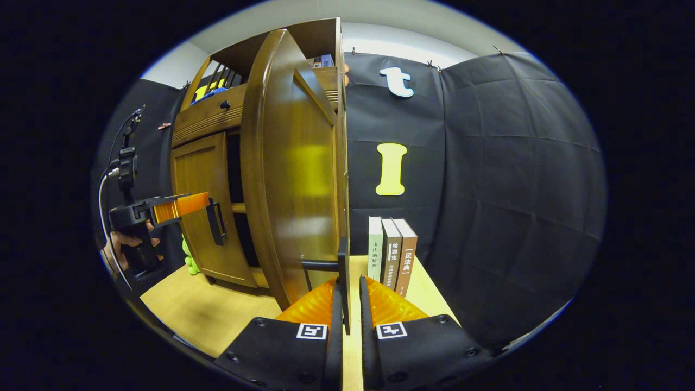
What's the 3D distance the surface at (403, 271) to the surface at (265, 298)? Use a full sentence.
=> The distance separating the surface at (403, 271) and the surface at (265, 298) is roughly 50.1 cm.
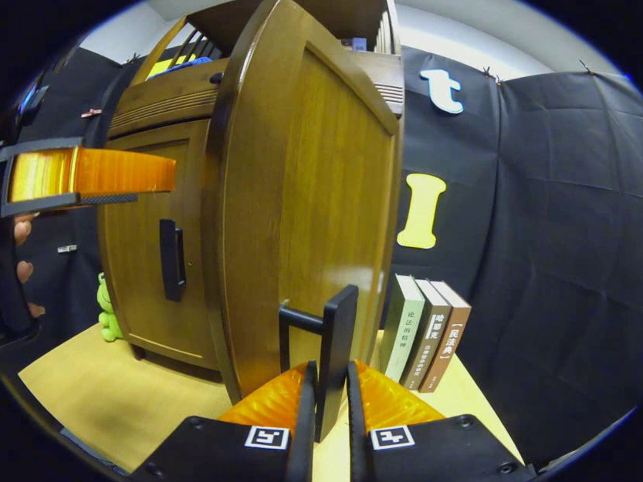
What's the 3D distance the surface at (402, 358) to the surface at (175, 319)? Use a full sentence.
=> The distance separating the surface at (402, 358) and the surface at (175, 319) is roughly 49.9 cm.
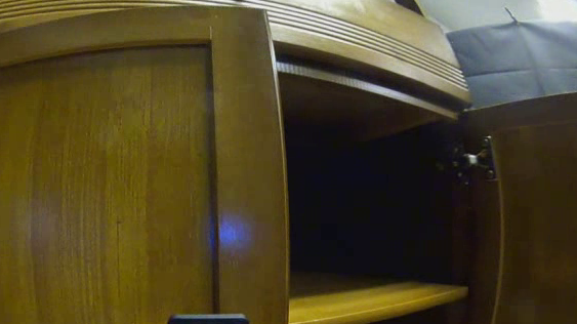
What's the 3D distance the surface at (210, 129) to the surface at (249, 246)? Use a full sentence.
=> The distance separating the surface at (210, 129) and the surface at (249, 246) is roughly 6.6 cm.
